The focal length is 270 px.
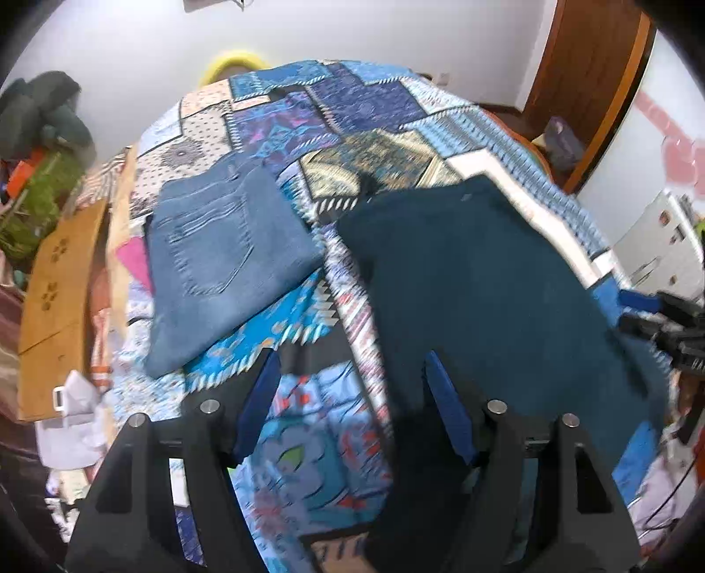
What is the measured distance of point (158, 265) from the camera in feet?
0.906

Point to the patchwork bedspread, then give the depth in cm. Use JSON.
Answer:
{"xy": [309, 115], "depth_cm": 47.8}

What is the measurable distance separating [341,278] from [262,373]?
166mm

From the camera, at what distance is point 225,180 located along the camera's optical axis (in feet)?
1.123

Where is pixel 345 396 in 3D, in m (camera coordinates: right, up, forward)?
(-0.006, -0.076, 0.173)

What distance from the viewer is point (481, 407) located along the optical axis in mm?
71

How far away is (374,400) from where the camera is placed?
0.552 feet

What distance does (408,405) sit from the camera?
155 mm

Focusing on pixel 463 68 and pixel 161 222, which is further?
pixel 463 68

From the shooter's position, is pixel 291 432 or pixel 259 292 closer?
pixel 291 432

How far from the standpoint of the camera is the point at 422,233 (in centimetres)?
21.3

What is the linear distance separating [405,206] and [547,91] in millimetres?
2199

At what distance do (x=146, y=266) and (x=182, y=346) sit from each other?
0.558 feet

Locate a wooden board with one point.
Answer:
(57, 300)

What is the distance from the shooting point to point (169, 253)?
282mm

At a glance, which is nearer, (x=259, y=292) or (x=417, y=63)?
(x=259, y=292)

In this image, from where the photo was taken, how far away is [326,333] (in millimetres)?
210

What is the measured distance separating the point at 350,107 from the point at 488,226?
432mm

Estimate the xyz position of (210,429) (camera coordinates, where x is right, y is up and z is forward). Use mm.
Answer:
(-40, -41, 61)
